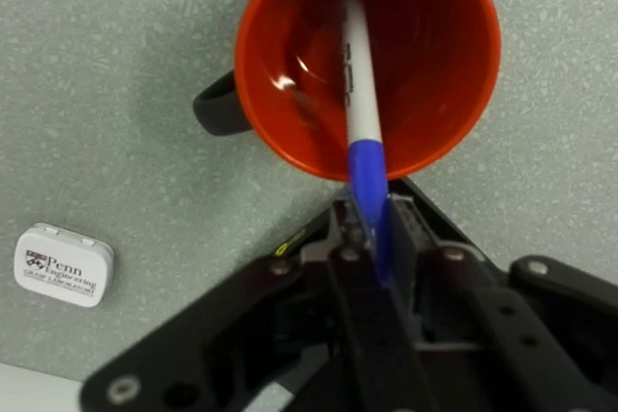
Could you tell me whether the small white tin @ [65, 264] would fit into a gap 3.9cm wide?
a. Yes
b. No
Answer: b
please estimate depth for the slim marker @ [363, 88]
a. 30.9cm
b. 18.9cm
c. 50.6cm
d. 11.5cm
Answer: b
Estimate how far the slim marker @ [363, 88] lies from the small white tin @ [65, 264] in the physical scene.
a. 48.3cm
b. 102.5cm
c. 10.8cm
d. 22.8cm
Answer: d
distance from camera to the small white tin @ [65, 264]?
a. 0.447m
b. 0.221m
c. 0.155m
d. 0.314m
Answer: d
